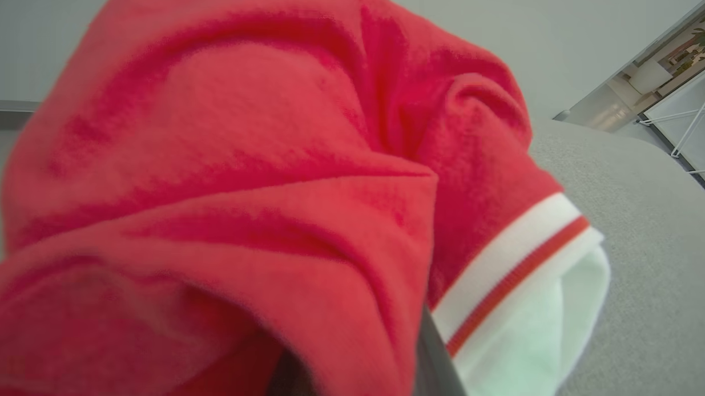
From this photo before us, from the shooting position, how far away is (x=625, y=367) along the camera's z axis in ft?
0.477

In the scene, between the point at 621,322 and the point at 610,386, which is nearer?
the point at 610,386

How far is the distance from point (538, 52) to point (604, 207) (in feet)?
1.645

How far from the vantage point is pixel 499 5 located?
18.23 inches

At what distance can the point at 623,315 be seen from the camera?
0.169 metres

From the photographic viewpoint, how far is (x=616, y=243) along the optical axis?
214 mm

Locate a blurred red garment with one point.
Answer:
(216, 190)

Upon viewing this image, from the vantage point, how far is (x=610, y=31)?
588 mm

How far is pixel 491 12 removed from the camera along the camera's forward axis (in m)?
0.470

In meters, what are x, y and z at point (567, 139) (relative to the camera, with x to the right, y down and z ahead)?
(0.245, -0.066, 0.311)

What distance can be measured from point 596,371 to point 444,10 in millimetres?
499

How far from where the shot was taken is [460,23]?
47.2cm

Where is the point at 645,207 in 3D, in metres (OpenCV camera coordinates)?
(0.310, 0.011, 0.284)

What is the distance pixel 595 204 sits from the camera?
0.238 metres

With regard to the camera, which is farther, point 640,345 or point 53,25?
point 53,25

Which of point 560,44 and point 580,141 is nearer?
point 580,141

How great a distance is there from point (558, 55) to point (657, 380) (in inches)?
27.12

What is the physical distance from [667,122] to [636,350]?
3840 millimetres
